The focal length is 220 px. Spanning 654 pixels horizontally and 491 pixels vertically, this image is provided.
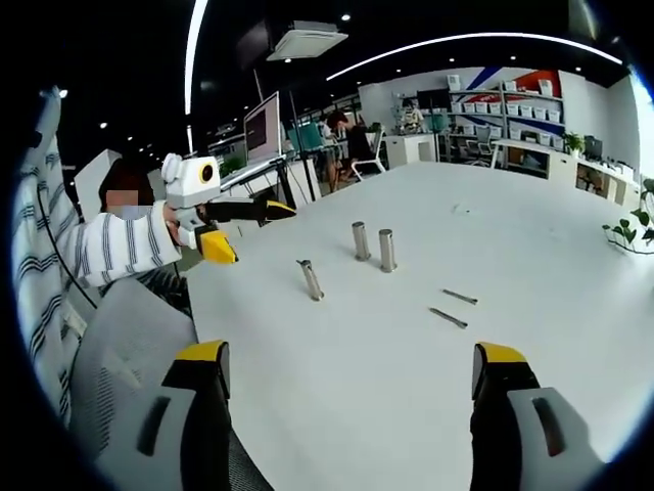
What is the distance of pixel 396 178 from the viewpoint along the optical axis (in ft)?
2.648

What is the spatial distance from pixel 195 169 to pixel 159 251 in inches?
5.27

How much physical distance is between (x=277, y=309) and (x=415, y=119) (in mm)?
4668

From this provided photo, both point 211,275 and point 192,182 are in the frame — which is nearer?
point 192,182

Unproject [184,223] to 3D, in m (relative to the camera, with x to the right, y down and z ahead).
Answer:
(-0.178, -0.031, 0.199)

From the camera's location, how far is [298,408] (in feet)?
0.554

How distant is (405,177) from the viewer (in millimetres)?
801

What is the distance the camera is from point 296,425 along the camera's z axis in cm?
15.3

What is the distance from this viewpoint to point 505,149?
10.818ft

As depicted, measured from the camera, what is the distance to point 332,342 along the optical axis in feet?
0.778

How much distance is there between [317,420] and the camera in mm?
155

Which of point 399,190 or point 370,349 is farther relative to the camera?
point 399,190

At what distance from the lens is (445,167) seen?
2.869 feet

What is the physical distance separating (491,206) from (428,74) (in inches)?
216.77

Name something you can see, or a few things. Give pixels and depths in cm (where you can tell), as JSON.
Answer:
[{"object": "grey chair", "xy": [112, 348]}, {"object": "loose cotter pins", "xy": [459, 298], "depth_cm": 24.7}]

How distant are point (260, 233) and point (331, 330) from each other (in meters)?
0.424

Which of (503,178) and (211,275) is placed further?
(503,178)

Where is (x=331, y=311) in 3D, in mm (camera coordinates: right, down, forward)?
(-12, 81, 282)
